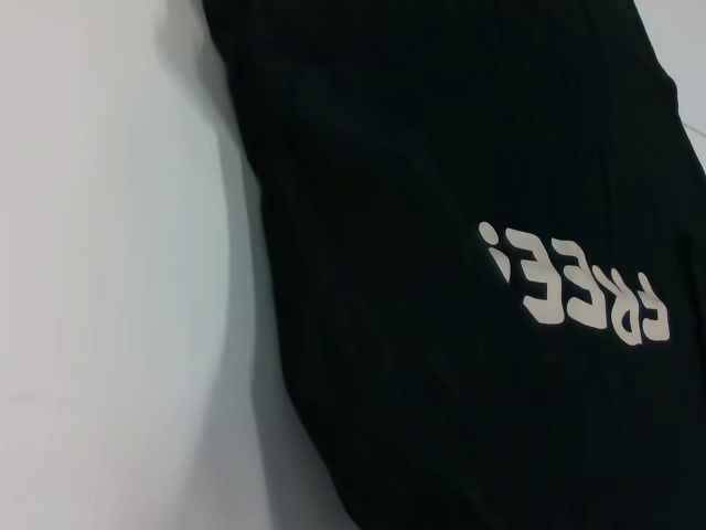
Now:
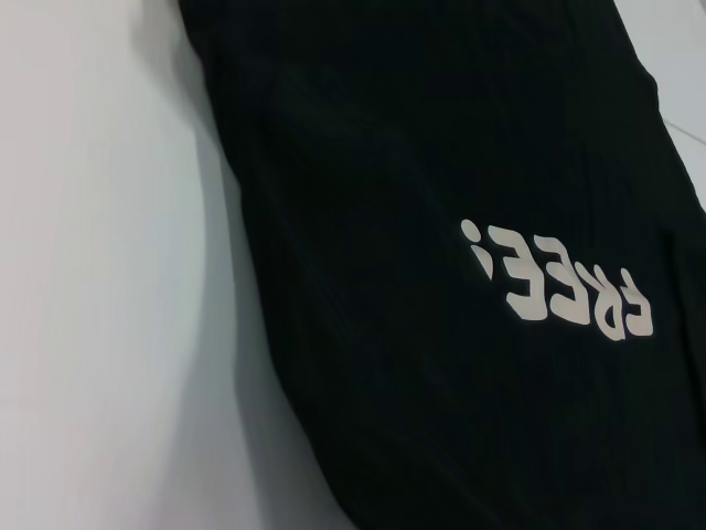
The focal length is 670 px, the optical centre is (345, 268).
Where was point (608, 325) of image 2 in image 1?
[625, 329]
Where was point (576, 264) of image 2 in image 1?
[593, 268]
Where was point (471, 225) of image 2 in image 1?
[489, 228]
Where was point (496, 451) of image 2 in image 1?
[512, 454]
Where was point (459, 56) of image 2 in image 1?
[478, 58]
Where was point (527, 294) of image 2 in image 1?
[544, 297]
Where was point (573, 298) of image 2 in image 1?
[590, 302]
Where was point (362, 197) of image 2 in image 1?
[381, 198]
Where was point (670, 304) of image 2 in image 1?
[687, 309]
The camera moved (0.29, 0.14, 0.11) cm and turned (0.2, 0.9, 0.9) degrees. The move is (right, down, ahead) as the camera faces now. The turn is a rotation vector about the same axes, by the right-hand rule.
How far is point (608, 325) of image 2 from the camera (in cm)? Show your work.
Same point in image 1: (625, 329)
Lens distortion: small
Without the rotation = (625, 329) rotated by (-0.2, -0.9, -0.9) degrees = (614, 327)
Disparity in x = 614 - 608 = 6 px, too small to triangulate
Depth by eye ≈ 38.8 cm
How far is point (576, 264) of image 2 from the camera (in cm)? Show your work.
Same point in image 1: (593, 268)
Lens distortion: small
Without the rotation = (593, 268) rotated by (-0.2, -0.9, -0.9) degrees = (581, 267)
Disparity in x = 581 - 576 = 5 px, too small to triangulate
Depth by eye ≈ 39.4 cm
